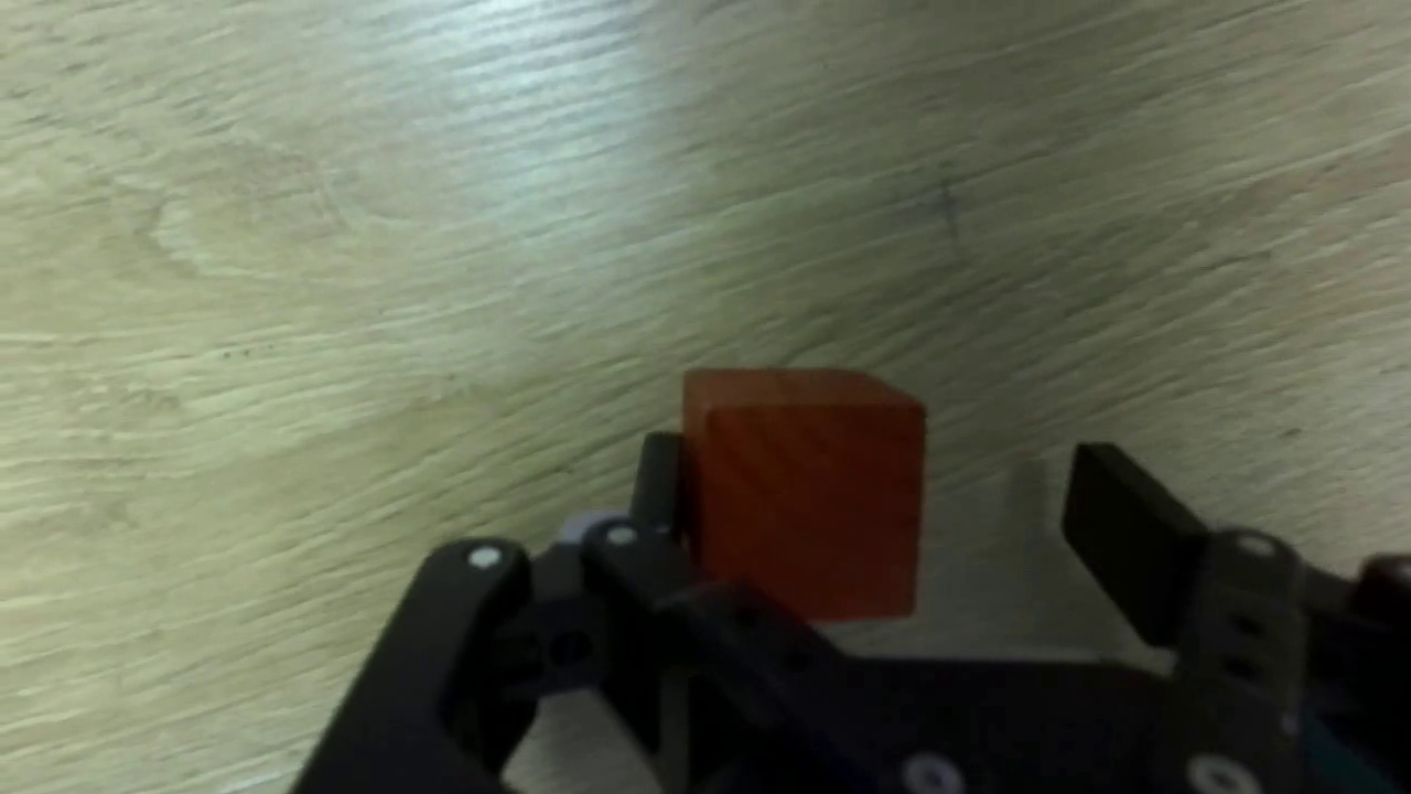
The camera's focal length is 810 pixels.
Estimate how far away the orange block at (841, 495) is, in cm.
13.6
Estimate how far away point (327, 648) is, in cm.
17.0
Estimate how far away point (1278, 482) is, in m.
0.19
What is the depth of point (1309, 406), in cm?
18.9
